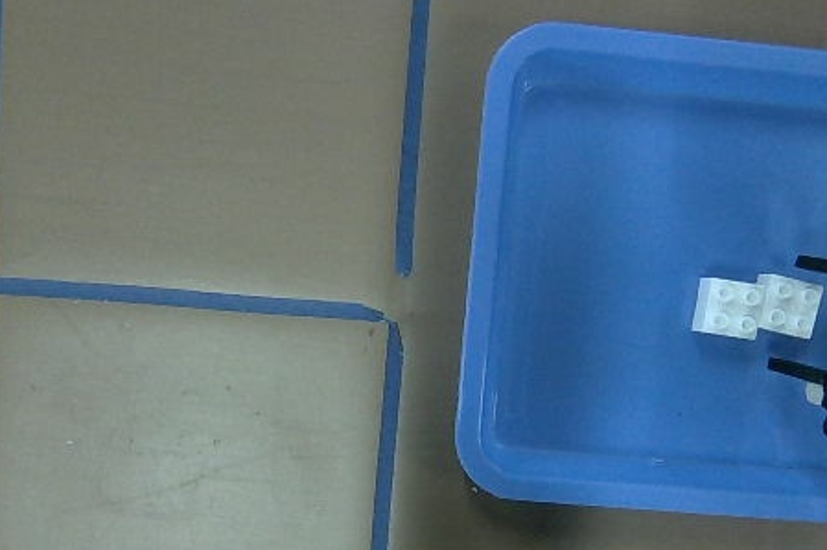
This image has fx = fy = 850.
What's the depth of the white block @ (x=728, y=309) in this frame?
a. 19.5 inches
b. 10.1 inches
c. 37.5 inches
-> a.
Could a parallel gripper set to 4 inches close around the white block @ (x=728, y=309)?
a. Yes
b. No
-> a.
